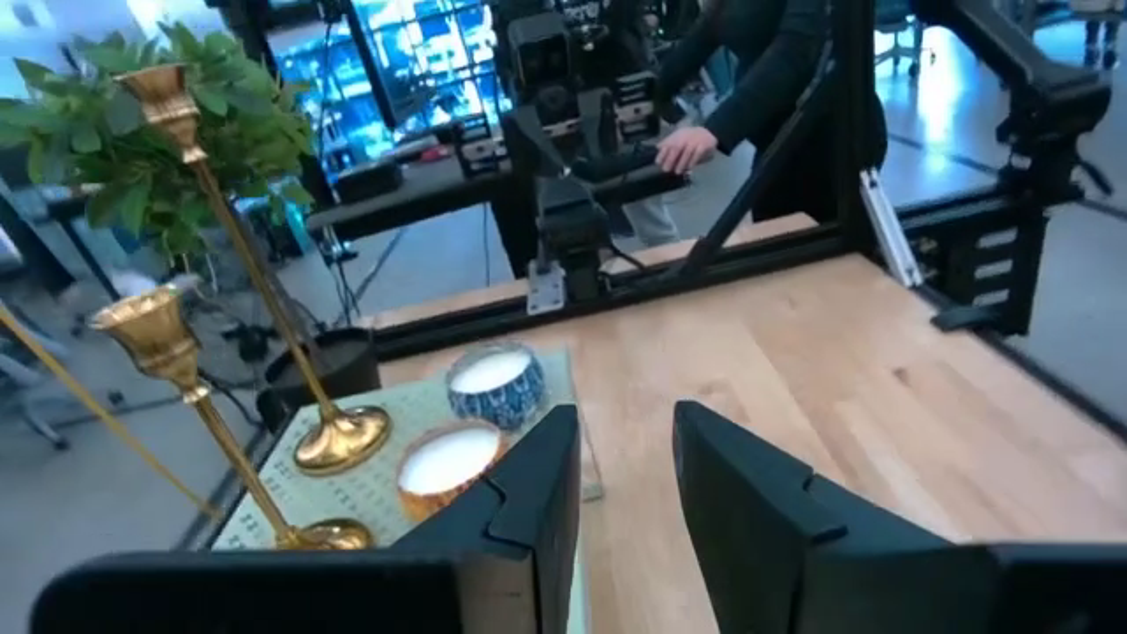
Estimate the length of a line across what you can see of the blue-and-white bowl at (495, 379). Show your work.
True span ≈ 6.0 cm
Edges: (448, 387), (545, 387)
Apparent span = 545 - 448 = 97 px
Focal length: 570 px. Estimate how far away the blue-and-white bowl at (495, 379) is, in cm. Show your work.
Distance = focal length * true span / apparent span = 570 * 6.0 / 97 = 35.3 cm
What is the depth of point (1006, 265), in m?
0.742
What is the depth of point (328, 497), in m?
0.342
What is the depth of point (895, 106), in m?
3.915
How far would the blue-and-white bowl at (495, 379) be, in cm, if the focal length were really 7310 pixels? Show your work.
Distance = focal length * true span / apparent span = 7310 * 6.0 / 97 = 452.2 cm
